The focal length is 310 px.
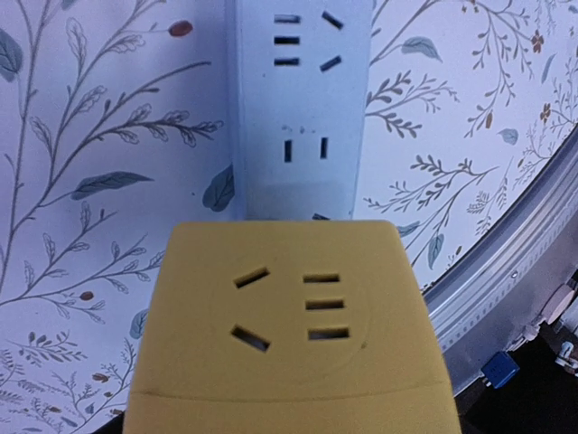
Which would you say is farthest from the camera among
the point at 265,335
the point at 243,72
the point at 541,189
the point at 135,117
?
the point at 541,189

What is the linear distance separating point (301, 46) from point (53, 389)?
0.849ft

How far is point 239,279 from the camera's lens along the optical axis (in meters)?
0.061

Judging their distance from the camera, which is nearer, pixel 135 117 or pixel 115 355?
pixel 135 117

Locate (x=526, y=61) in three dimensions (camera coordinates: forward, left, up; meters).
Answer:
(0.145, -0.162, 0.101)

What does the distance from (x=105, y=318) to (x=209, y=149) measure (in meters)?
0.108

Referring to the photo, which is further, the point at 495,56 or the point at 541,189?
the point at 541,189

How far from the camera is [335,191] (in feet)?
0.364

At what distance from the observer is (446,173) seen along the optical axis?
0.167 m

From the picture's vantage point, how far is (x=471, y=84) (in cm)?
14.1

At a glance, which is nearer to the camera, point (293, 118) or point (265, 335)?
point (265, 335)

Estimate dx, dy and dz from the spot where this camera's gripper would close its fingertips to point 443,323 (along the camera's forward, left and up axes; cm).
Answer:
(18.4, -16.3, -6.2)

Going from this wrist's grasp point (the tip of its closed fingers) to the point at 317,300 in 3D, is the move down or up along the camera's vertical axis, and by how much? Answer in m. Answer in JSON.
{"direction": "up", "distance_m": 0.036}

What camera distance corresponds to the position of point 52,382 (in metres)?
0.151

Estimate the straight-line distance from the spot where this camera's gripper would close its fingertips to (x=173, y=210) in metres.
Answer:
0.078

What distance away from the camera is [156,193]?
117 mm

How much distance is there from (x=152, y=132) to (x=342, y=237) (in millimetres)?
80

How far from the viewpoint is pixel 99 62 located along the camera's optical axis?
8.5 cm

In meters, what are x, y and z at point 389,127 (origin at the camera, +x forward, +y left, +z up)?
(0.138, -0.050, 0.040)

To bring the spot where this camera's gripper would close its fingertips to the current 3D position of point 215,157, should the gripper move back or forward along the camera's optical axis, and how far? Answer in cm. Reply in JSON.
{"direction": "forward", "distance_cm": 2.6}

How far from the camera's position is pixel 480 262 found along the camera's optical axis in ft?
0.810

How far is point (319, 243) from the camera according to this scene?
0.069 metres

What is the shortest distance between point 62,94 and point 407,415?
13.3cm

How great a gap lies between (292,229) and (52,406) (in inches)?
10.18

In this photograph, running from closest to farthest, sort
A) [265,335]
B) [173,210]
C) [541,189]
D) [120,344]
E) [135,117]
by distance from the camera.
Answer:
[265,335] → [135,117] → [173,210] → [120,344] → [541,189]

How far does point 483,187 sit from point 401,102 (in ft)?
0.355

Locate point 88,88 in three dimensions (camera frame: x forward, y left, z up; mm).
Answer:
(88, 70, 44)
